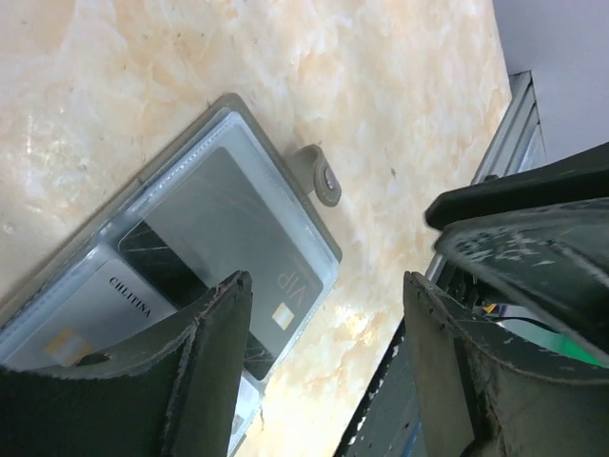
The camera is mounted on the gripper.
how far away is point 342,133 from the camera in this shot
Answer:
I'd estimate 23.3 cm.
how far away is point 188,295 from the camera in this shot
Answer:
I'd estimate 15.0 cm.
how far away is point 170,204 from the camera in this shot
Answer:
I'd estimate 14.5 cm.
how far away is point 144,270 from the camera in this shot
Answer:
I'd estimate 13.8 cm.
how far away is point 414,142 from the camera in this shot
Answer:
I'd estimate 29.6 cm.
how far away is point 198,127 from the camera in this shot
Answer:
I'd estimate 16.3 cm.
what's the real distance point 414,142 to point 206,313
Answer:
approx 23.5 cm
